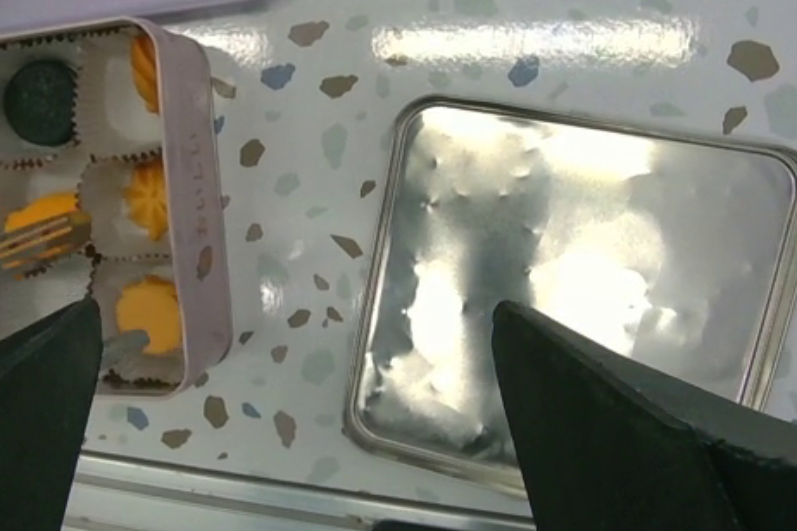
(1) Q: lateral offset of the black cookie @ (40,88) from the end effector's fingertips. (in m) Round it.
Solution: left by 0.14
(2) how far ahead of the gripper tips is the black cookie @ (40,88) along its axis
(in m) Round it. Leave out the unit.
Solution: 0.21
